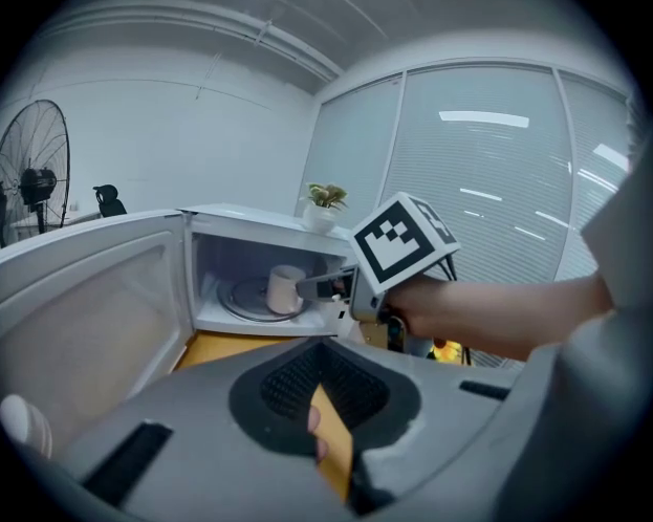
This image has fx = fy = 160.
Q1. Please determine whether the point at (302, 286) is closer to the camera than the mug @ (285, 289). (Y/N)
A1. Y

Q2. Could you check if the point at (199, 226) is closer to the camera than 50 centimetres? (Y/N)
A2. Y

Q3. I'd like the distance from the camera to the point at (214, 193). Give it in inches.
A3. 55.1 inches

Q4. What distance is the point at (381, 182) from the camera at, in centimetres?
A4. 102.0 centimetres

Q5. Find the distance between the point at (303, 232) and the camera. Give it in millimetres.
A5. 259 millimetres

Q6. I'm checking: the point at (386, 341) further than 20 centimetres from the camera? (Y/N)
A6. N

